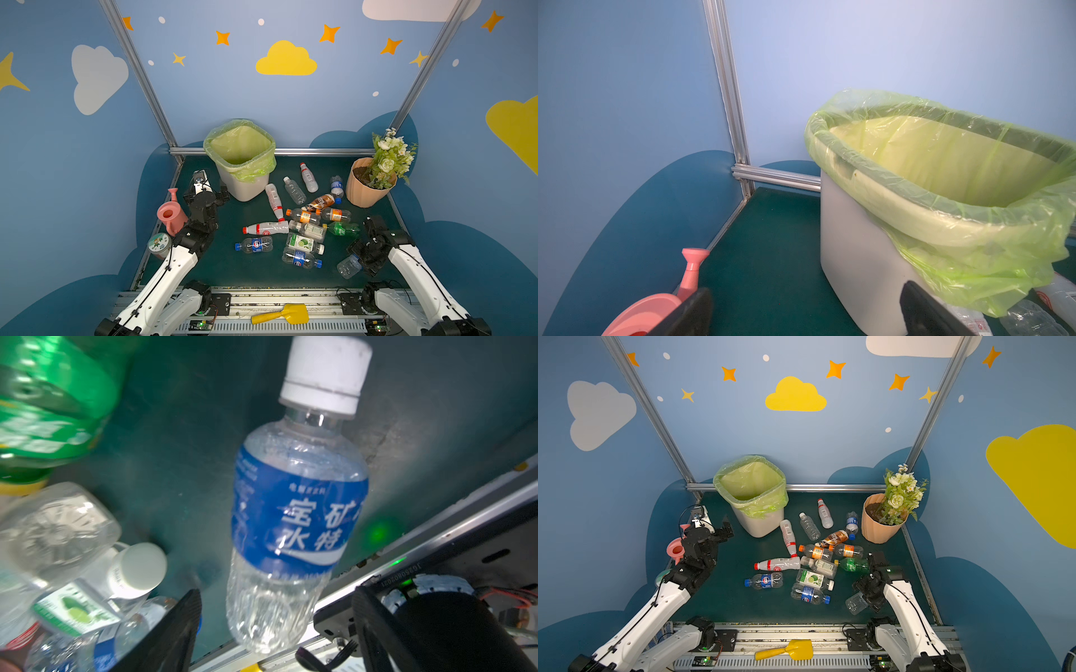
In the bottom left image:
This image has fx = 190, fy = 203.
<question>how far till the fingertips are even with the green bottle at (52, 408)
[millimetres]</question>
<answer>About 38 millimetres.</answer>
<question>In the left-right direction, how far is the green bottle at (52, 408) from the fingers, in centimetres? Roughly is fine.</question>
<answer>10 centimetres left.</answer>
